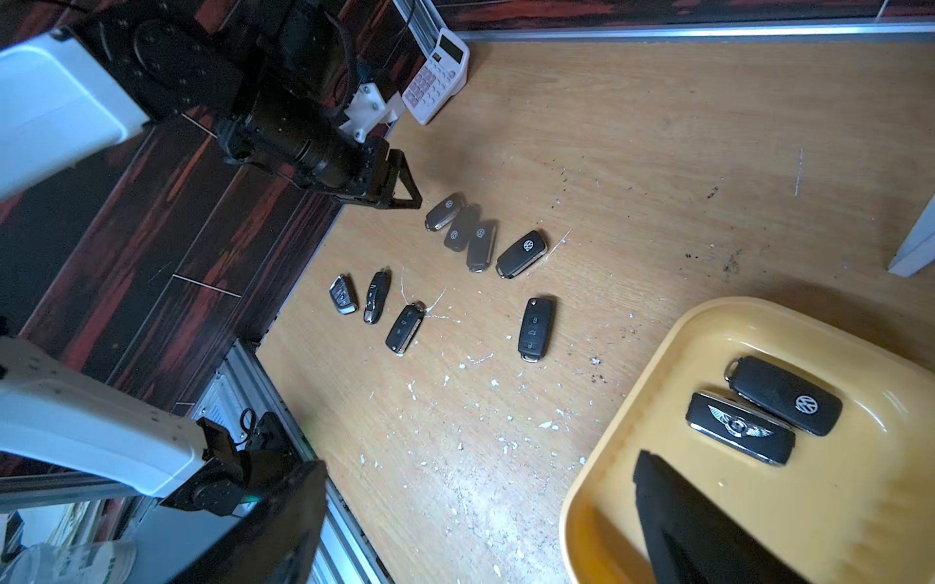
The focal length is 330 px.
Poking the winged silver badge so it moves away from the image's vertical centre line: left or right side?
Left
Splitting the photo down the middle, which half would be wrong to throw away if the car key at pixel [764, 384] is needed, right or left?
Right
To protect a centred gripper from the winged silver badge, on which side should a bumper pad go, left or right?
Right
